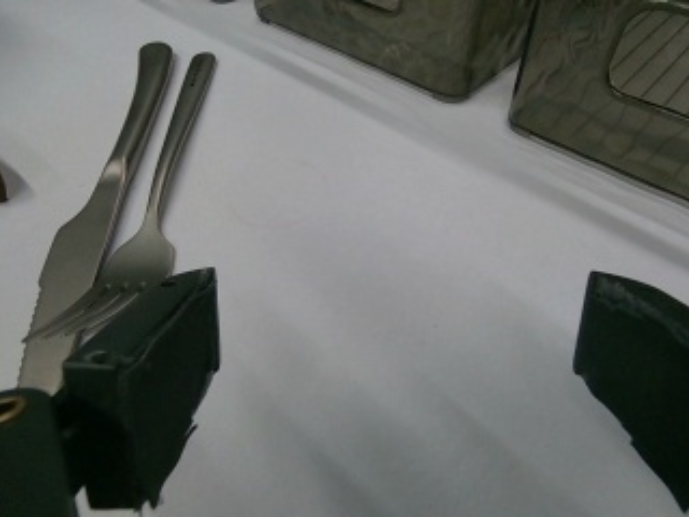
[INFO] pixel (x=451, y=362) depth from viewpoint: 5.2 in
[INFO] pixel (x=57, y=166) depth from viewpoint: 8.0 in
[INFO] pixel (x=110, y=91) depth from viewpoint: 9.4 in
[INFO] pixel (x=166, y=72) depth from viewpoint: 9.5 in
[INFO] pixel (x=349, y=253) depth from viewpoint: 6.4 in
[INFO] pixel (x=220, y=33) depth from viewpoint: 10.7 in
